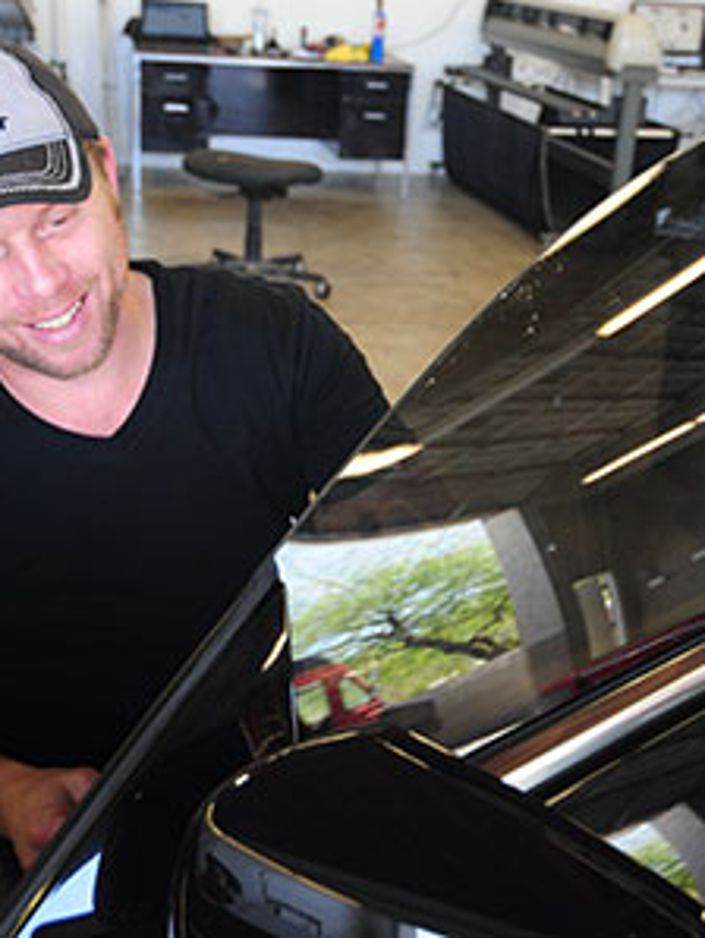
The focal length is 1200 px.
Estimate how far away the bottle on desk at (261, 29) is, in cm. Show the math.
Edges: (260, 6), (260, 53)
Real size ≈ 30.6 cm
Size in the image = 53 - 6 = 47 px
Depth = focal length × real size / size in the image = 1200 × 30.6 / 47 = 781.3 cm
